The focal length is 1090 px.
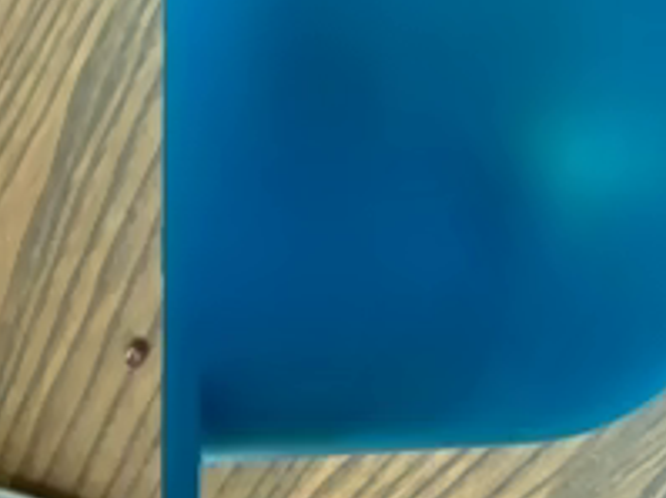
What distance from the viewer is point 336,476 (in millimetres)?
323

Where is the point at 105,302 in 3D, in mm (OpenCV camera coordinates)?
(-67, 16, 316)

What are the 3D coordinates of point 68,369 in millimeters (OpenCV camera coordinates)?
(-81, 37, 326)

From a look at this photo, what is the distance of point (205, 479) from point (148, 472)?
1.8cm

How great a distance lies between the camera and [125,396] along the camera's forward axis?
1.068 ft

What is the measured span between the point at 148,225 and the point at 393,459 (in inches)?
3.84

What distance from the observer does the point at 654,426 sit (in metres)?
0.300

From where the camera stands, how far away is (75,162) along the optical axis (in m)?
0.301

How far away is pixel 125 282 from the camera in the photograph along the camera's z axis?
31.2cm

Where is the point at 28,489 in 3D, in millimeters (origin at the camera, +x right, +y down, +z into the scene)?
(-100, 79, 346)

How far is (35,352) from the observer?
12.84 inches

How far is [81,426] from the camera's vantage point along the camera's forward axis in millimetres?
333

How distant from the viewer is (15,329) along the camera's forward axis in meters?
0.324

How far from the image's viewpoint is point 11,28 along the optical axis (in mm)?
290
